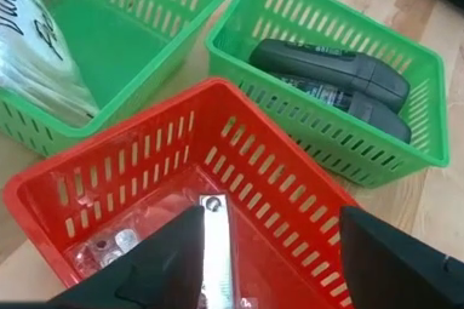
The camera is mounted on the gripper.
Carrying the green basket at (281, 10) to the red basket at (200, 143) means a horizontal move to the left in the frame.
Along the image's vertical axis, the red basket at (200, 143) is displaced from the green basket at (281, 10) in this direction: down.
